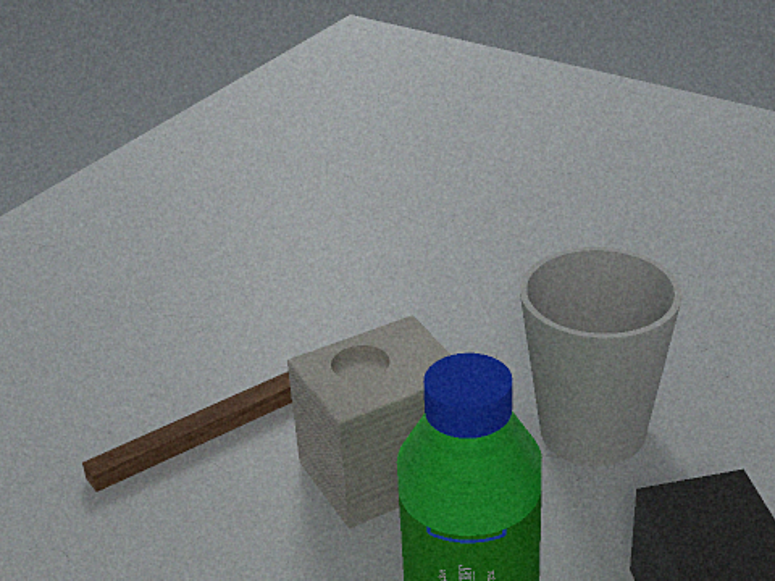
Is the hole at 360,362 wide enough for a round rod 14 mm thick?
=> yes
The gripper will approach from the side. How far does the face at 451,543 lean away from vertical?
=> 0°
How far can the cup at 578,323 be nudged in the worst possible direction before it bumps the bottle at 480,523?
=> 62 mm
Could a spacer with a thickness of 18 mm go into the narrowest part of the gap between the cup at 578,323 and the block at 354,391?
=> yes
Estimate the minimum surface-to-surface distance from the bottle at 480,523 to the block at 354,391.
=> 43 mm
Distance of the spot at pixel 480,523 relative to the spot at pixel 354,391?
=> 108 mm
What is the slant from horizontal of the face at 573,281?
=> 82°
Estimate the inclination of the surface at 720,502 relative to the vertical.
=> 90°
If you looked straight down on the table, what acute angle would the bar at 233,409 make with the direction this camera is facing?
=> 58°
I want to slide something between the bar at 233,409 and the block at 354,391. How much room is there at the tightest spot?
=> 38 mm
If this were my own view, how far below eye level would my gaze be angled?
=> 34°
